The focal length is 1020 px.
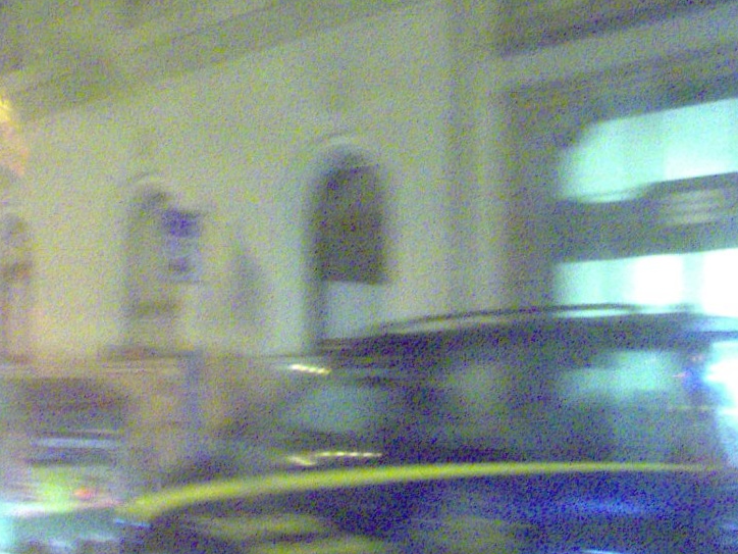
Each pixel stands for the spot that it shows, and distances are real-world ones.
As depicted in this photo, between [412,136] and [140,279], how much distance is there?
14.2ft

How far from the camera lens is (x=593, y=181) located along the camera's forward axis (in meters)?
9.33

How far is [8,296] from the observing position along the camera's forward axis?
1405 cm

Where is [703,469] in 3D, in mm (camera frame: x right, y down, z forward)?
(1211, 685, 3741)

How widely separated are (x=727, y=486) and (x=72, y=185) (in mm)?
10432

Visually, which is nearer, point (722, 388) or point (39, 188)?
point (722, 388)

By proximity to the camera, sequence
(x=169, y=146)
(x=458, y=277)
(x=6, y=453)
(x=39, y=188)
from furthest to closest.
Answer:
1. (x=39, y=188)
2. (x=169, y=146)
3. (x=458, y=277)
4. (x=6, y=453)

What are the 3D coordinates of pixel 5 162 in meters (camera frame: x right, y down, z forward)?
(-4.94, -1.50, 13.64)

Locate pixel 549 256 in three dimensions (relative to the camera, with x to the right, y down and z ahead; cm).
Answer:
(145, -15, 838)

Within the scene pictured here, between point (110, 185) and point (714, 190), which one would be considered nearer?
point (714, 190)

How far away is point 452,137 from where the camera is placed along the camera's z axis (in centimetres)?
917

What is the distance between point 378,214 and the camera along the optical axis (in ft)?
32.8

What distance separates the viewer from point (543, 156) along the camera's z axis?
8464mm

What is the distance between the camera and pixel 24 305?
45.3 feet

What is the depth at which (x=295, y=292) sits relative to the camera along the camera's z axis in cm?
1029

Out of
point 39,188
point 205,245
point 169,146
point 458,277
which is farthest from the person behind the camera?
point 39,188

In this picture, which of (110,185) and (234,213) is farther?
(110,185)

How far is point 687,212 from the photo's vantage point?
7.87 m

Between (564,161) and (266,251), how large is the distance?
11.0 ft

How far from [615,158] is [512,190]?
5.53 ft

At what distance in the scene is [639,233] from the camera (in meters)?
8.12

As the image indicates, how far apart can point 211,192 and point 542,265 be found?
410cm

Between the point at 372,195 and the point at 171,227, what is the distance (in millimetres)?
2849
